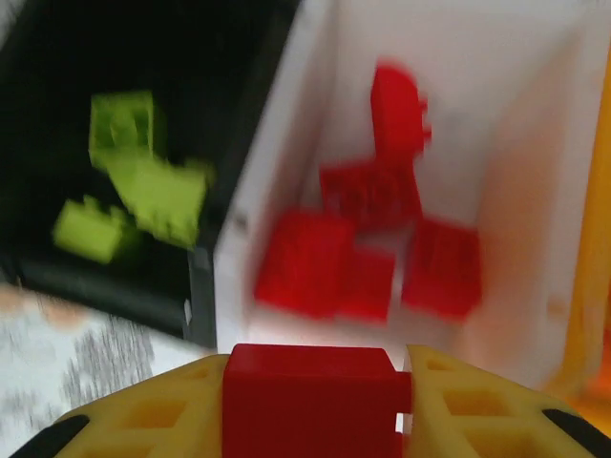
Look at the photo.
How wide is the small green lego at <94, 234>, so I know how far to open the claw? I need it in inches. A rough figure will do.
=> 1
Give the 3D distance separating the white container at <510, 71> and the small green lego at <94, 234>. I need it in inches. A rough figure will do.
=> 8
